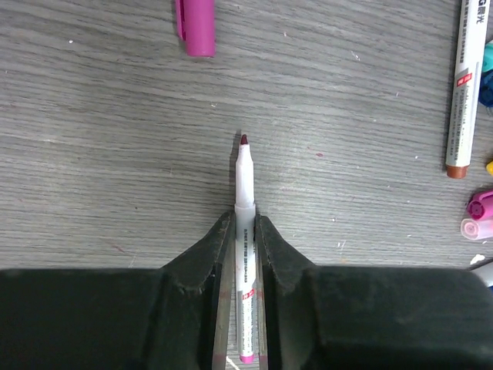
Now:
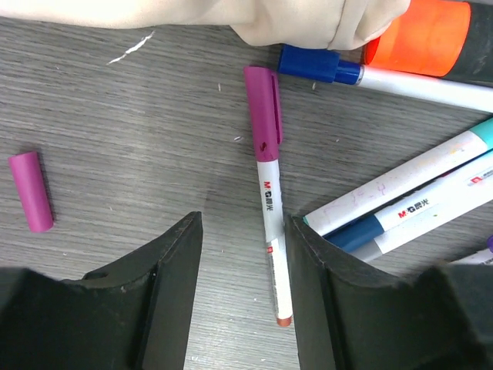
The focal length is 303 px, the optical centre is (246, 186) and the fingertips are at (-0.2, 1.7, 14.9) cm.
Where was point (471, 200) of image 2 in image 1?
out of view
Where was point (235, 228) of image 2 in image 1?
[414, 62]
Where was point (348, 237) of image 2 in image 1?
out of view
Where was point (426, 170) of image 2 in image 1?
out of view
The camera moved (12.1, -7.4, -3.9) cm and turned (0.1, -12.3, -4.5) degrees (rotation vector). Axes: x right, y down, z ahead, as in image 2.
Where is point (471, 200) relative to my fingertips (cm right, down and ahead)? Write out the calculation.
Match in image 1: out of view, so can't triangulate
Depth: about 14.3 cm
Right of the camera: about 10.8 cm
Down from the camera: about 0.7 cm
From the fingertips = (right, down, depth) - fingertips = (10.8, 0.7, 14.3) - (-0.2, 1.7, 14.9) = (11.0, -1.0, -0.6) cm
Between the fingers? no
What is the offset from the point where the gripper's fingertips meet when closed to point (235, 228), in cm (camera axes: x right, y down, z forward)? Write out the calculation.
Match in image 1: (414, 62)
Lens distortion: small
Without the rotation = (414, 62) rotated by (-0.1, 12.3, 4.5) degrees = (524, 60)
Shift in x = 524 - 235 = 289 px
Pixels from centre = 524 - 246 = 278 px
Depth = (focal length * move right - pixels from centre * move ahead) / shift = (303 * 12.1 - 278 * (-3.9)) / 289 = (3666.3 - (-1084.2)) / 289 = 4750.5 / 289 = 16.4 cm
Right of the camera = (x - centre x) * depth / focal length = (235 - 246) * 16.4 / 303 = -0.6 cm
Down from the camera = (y - centre y) * depth / focal length = (228 - 186) * 16.4 / 303 = 2.3 cm
From the fingertips = (right, down, depth) - fingertips = (-0.6, 2.3, 16.4) - (-0.2, 1.7, 14.9) = (-0.4, 0.6, 1.5) cm
Between the fingers? maybe
